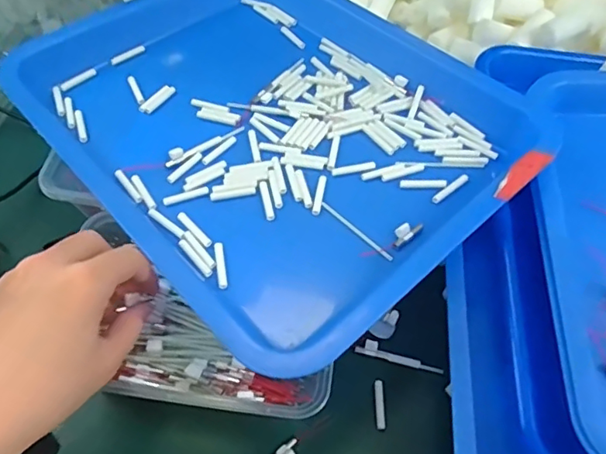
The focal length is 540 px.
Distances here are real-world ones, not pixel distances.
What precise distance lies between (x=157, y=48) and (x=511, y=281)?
0.328 meters

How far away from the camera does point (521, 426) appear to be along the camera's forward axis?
0.993ft

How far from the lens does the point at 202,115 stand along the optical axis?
402 millimetres

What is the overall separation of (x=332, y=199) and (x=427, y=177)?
0.066 m

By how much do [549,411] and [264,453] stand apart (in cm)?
16.7

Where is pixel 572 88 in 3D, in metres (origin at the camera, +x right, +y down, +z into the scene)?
(0.198, -0.102, 0.407)

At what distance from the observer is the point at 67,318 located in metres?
0.240

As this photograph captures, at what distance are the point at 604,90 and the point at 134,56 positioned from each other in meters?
0.363

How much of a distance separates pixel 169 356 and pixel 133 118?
7.24 inches

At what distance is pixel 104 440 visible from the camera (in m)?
0.340

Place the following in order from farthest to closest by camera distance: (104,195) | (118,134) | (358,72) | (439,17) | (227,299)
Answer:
1. (439,17)
2. (358,72)
3. (118,134)
4. (104,195)
5. (227,299)

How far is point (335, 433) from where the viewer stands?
0.341 metres

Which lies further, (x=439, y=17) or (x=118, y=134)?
(x=439, y=17)

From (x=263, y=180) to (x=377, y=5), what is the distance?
0.861ft

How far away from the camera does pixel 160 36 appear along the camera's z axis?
456mm

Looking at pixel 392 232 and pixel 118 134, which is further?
pixel 118 134

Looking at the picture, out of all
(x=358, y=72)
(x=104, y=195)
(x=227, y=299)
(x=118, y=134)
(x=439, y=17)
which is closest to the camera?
(x=227, y=299)

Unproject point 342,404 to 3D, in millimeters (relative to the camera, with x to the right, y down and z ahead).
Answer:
(26, 115, 351)

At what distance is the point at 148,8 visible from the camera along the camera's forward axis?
0.458 meters

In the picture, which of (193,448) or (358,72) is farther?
(358,72)

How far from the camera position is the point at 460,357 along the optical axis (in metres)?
0.319

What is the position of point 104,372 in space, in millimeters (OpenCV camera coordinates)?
(-97, 71, 261)

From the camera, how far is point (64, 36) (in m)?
0.415
